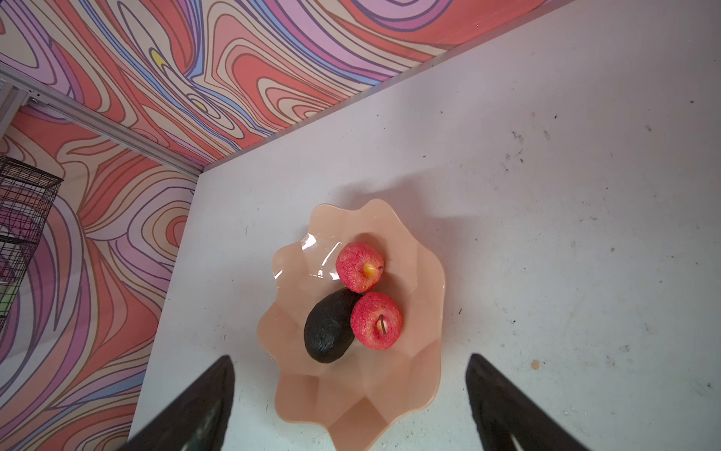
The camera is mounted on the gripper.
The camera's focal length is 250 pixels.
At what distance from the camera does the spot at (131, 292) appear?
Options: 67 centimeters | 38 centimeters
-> 67 centimeters
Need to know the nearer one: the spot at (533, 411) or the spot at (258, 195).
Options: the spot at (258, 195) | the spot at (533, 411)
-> the spot at (533, 411)
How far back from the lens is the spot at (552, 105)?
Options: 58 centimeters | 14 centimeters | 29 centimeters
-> 29 centimeters
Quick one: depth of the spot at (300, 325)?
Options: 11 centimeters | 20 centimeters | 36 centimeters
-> 36 centimeters
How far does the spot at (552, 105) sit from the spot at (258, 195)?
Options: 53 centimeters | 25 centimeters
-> 53 centimeters
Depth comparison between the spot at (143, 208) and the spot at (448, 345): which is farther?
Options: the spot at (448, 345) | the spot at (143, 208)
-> the spot at (143, 208)
